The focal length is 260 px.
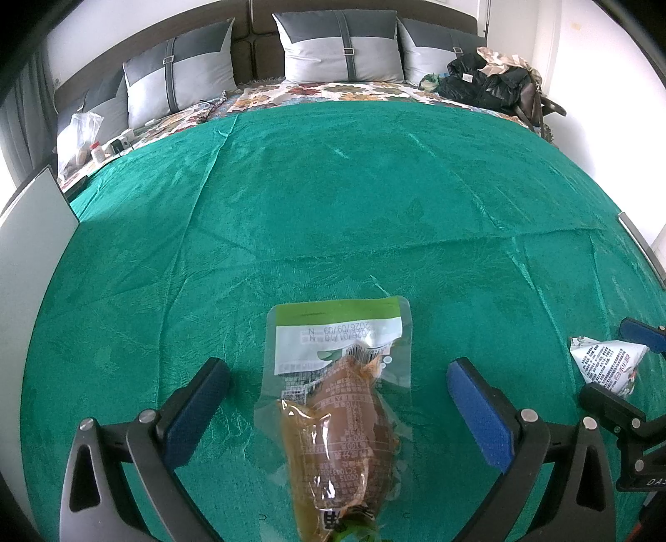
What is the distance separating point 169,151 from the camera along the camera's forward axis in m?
0.268

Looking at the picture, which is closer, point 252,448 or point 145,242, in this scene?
point 252,448

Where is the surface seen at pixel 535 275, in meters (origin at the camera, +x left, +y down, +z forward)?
(-0.142, -0.005, 0.144)

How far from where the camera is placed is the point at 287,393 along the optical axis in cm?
9.8

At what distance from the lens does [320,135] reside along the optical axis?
25.9cm

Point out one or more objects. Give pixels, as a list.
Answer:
- clear brown snack pouch (337, 425)
- white snack packet (606, 363)

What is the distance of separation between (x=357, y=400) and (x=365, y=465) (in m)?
0.024

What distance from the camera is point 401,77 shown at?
35.38 inches

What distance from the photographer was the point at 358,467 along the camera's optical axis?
0.063 metres

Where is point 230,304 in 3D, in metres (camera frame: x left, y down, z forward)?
(0.056, 0.012, 0.125)

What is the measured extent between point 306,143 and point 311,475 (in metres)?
0.280

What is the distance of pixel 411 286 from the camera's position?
0.136 meters

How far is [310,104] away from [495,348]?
16.76 inches

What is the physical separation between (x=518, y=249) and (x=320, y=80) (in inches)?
42.78

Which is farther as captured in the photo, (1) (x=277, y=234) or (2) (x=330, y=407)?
(1) (x=277, y=234)

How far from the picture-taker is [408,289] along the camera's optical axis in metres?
0.134

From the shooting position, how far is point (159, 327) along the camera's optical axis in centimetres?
11.5

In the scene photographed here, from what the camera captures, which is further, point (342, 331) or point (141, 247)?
point (141, 247)
